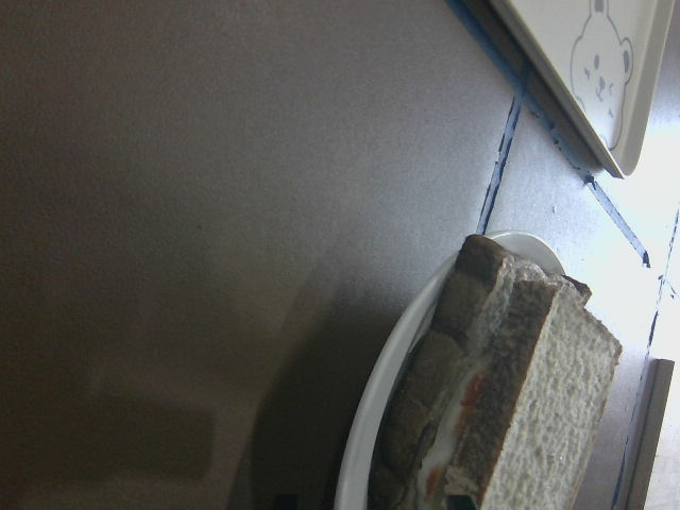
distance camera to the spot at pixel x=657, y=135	46.4cm.
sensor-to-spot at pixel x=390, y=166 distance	20.8cm.
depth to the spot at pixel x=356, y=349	20.7cm.
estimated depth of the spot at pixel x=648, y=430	56.0cm.
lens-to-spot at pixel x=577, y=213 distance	35.3cm.
